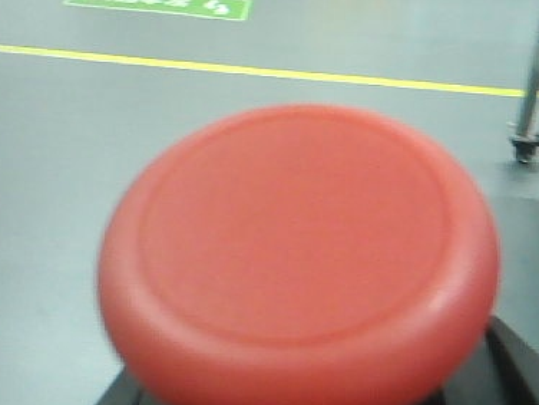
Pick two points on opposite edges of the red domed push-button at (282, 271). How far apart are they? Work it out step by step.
Real size ≈ 4.3 cm
Endpoints: (98, 288), (499, 252)
Size in the image = √((499 - 98)² + (288 - 252)²) = 403 px
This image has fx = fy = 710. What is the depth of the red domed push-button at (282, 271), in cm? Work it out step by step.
Distance from the camera = focal length · real size / size in the image = 710 · 4.3 / 403 = 7.6 cm
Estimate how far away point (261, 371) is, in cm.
6.6
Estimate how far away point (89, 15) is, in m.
2.942
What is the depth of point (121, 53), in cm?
264.8
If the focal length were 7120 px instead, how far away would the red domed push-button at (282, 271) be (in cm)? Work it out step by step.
Distance from the camera = focal length · real size / size in the image = 7120 · 4.3 / 403 = 76.0 cm
